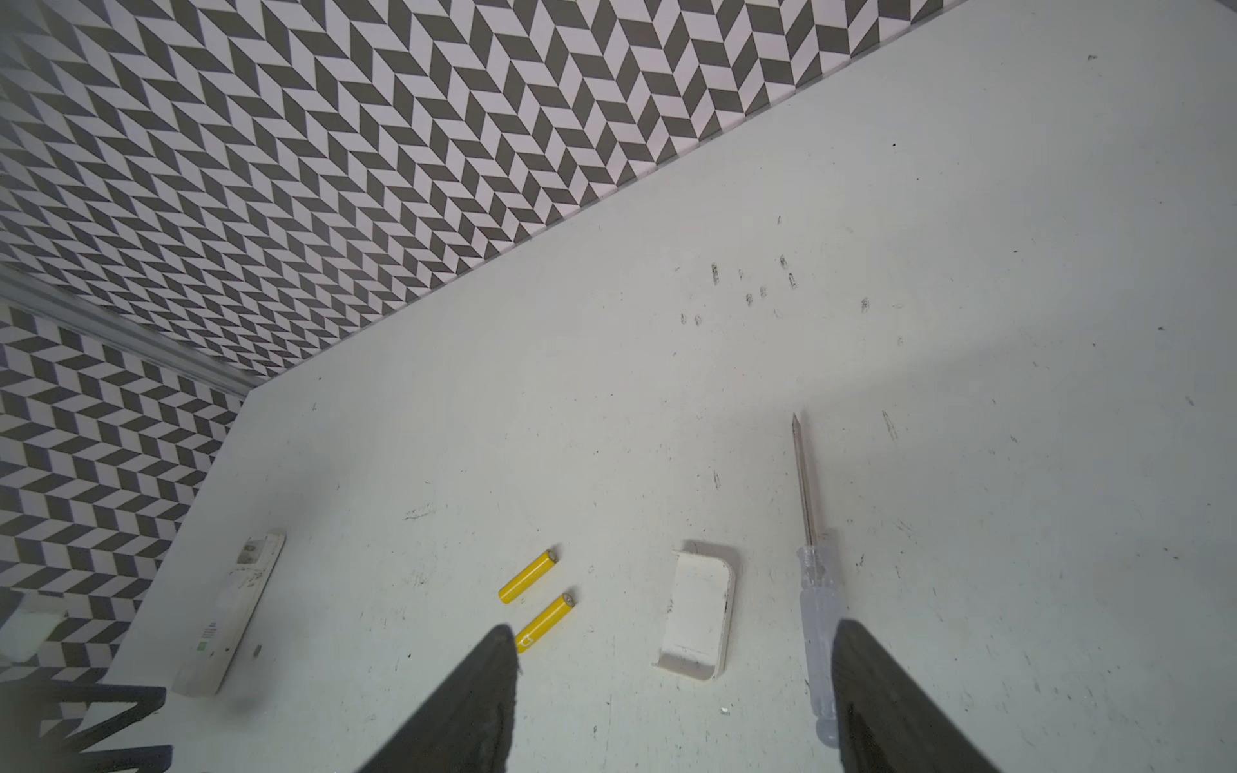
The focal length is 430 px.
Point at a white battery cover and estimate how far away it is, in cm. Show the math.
Location: (700, 609)
Opposite edges: (667, 611), (729, 622)
Span in pixels = √((729 − 667)² + (622 − 611)²) = 63 px
True span ≈ 3.4 cm
Distance = focal length × true span / span in pixels = 430 × 3.4 / 63 = 23.2 cm
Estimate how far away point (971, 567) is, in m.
0.183
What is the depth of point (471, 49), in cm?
36.8
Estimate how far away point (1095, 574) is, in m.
0.164
